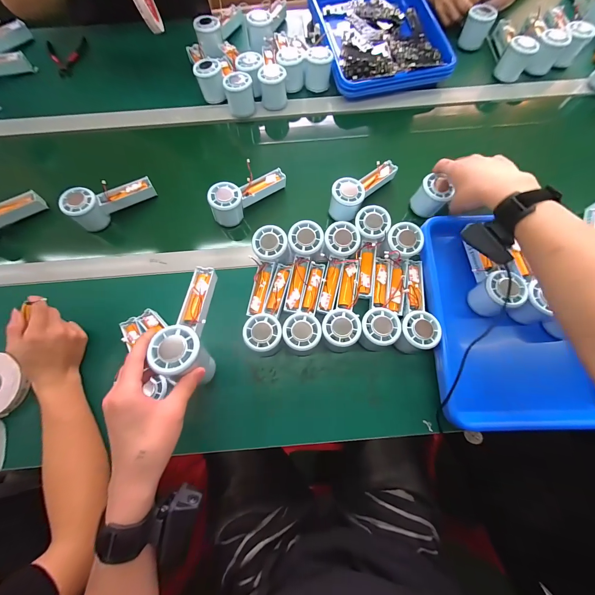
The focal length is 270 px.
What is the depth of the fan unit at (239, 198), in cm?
51.0
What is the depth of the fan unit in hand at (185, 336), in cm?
36.1
